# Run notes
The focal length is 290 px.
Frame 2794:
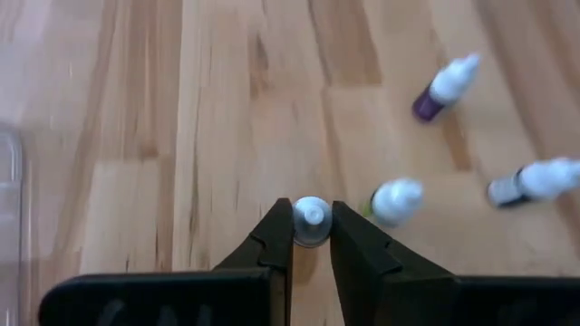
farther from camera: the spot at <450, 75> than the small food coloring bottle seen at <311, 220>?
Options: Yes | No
Yes
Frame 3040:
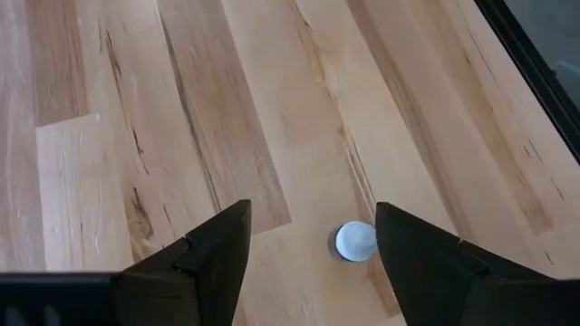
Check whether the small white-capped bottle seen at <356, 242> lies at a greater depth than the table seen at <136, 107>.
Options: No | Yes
No
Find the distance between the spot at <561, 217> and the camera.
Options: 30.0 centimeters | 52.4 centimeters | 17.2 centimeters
17.2 centimeters
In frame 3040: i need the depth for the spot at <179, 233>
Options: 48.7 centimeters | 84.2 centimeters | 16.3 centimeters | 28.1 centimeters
16.3 centimeters
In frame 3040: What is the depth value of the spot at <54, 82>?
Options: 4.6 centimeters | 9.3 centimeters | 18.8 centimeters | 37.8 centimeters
18.8 centimeters
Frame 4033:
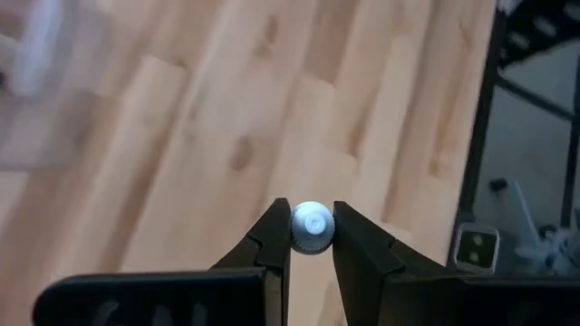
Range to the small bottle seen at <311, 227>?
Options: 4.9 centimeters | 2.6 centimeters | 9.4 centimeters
9.4 centimeters
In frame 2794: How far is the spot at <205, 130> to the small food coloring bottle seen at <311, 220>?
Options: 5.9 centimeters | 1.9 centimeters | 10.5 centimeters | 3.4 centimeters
10.5 centimeters
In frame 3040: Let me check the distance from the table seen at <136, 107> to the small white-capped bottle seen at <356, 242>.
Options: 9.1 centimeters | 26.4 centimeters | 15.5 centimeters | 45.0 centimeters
15.5 centimeters
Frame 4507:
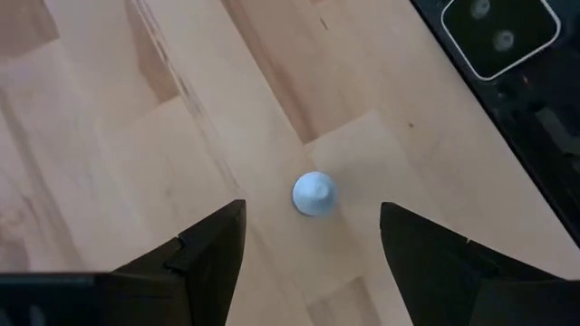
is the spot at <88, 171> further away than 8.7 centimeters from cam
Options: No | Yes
Yes
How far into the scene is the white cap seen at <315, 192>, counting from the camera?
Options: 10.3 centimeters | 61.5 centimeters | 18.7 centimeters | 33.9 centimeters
10.3 centimeters
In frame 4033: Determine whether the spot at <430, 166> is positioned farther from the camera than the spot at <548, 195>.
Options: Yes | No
No
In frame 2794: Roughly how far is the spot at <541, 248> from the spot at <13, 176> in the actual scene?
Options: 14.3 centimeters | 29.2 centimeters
29.2 centimeters
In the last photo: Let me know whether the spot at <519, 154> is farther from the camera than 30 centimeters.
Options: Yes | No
No
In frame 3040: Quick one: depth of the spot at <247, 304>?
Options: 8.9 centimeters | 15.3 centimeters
15.3 centimeters
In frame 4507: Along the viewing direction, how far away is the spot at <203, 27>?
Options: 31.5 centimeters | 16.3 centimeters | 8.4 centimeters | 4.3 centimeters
16.3 centimeters
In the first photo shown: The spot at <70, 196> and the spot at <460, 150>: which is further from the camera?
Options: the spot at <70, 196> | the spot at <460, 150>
the spot at <460, 150>
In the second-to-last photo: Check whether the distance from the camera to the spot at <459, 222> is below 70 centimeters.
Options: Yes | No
Yes
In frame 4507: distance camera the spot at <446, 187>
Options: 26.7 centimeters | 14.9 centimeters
14.9 centimeters
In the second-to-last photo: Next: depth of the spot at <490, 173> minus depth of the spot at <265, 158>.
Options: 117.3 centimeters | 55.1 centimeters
117.3 centimeters
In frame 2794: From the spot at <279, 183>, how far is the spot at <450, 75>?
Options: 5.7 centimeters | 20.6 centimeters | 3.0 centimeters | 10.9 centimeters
10.9 centimeters
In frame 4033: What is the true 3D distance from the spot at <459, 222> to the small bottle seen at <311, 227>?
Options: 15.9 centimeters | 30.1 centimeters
30.1 centimeters
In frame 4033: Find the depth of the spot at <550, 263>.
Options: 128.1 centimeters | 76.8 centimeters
128.1 centimeters
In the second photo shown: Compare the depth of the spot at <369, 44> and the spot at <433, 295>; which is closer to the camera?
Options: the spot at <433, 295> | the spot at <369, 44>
the spot at <433, 295>
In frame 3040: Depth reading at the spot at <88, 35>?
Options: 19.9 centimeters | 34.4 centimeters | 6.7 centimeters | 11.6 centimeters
19.9 centimeters
